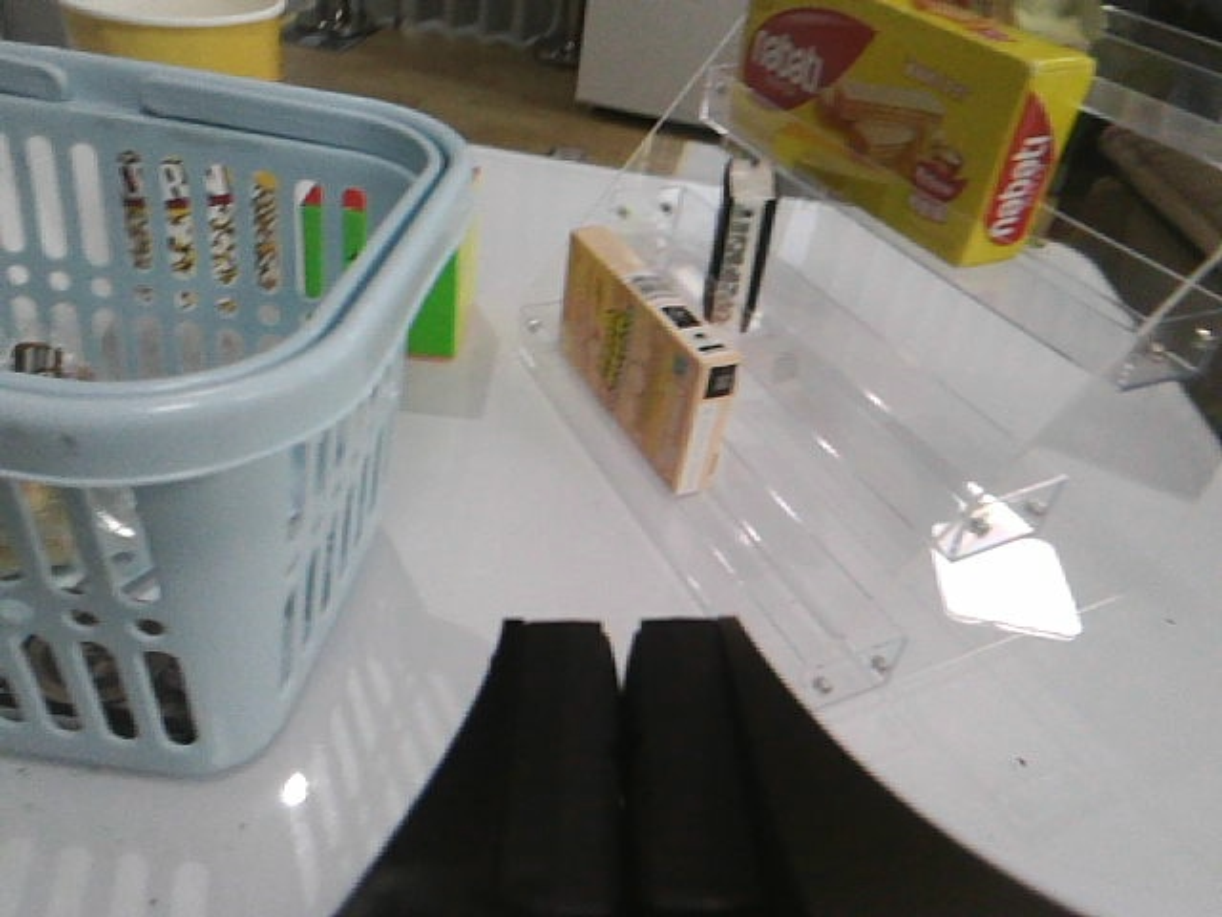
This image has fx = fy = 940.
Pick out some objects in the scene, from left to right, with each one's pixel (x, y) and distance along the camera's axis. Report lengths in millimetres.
1. blue plastic basket: [237, 272]; 416 mm
2. green and yellow box: [438, 331]; 571 mm
3. yellow tea box: [661, 371]; 483 mm
4. yellow tea box: [949, 123]; 408 mm

